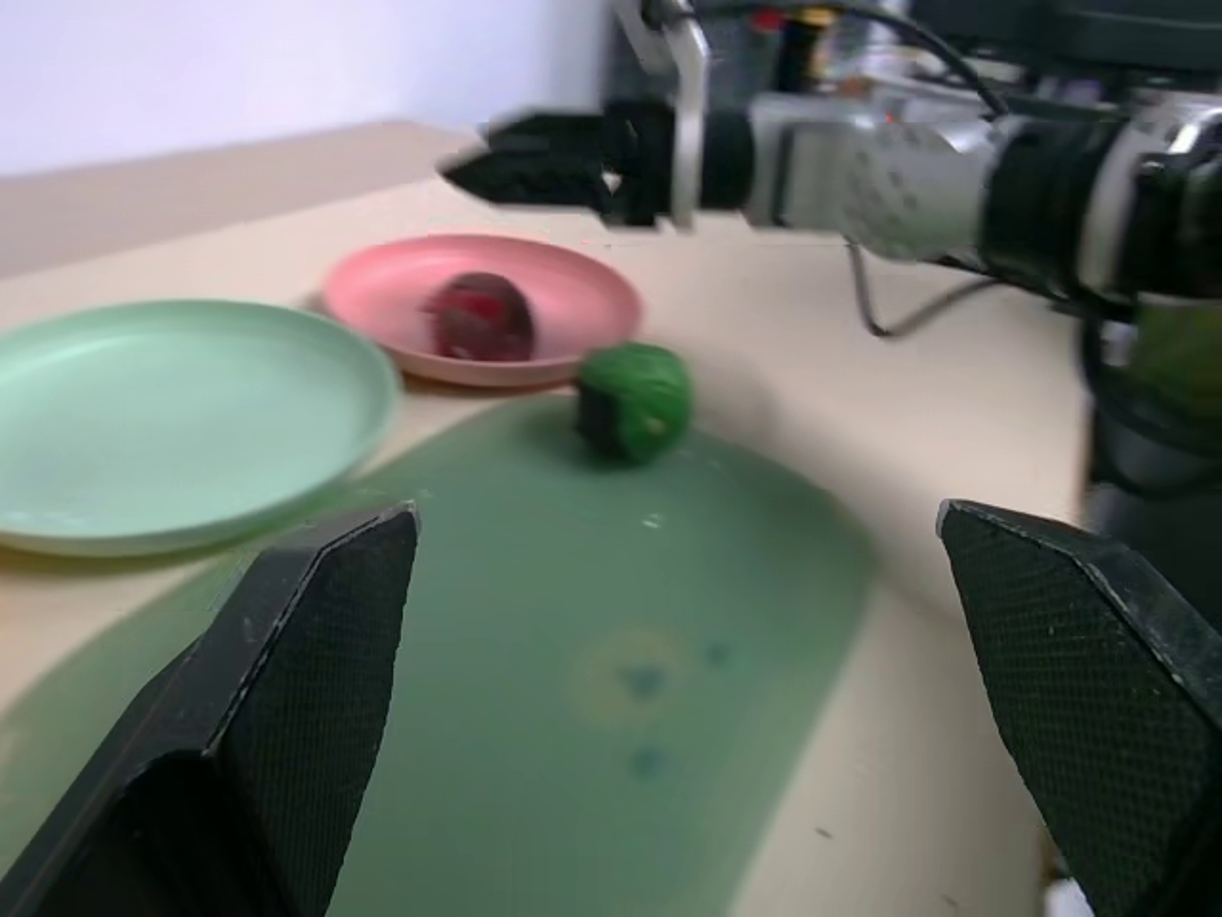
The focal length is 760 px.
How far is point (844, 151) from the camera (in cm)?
33.1
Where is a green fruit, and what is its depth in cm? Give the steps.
Pixel: (634, 398)
Edges: (634, 342), (634, 465)
Span in the image = 465 − 342 = 123 px
Physical span ≈ 5.6 cm
Distance from the camera = focal length × physical span / span in the image = 760 × 5.6 / 123 = 34.6 cm
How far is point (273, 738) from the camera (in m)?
0.063
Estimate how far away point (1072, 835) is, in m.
0.074
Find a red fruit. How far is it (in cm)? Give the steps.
Pixel: (482, 316)
Edges: (430, 317), (531, 317)
Span in the image = 531 − 430 = 101 px
Physical span ≈ 5.2 cm
Distance from the camera = focal length × physical span / span in the image = 760 × 5.2 / 101 = 39.1 cm
